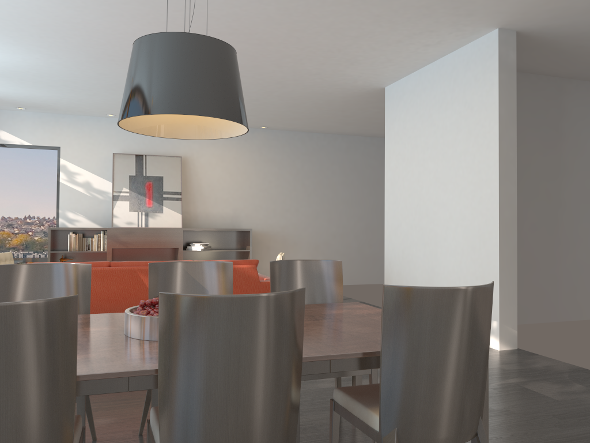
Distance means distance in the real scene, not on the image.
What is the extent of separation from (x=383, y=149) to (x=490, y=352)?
6.78 metres

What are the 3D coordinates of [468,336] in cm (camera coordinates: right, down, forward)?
(61, 42, 178)

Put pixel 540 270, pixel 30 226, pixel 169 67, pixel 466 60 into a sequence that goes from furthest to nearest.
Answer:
pixel 30 226, pixel 540 270, pixel 466 60, pixel 169 67

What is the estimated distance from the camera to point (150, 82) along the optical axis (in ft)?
6.64

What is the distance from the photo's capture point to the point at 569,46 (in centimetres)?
550

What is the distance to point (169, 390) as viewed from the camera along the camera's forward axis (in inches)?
60.6

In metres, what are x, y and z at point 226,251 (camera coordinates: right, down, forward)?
(-1.30, 0.66, 9.73)

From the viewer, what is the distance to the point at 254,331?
1.52 m

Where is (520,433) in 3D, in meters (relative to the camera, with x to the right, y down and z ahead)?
(1.29, 1.24, 2.92)

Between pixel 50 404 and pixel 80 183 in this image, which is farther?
pixel 80 183

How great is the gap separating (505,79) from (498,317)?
2.33 meters

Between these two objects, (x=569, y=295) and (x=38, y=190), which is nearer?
(x=569, y=295)

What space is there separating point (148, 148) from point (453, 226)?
601 cm

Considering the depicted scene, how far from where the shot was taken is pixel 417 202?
6330 mm

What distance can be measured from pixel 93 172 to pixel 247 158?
284 centimetres

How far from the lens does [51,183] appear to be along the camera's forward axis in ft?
29.4

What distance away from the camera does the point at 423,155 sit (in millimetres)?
6211

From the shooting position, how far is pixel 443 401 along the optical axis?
70.5 inches

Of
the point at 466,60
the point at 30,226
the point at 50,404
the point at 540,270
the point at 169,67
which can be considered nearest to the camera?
the point at 50,404

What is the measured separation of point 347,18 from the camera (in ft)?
15.8

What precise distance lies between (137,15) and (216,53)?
3.15 m

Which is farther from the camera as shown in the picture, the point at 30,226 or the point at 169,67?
the point at 30,226

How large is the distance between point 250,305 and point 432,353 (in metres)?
0.69
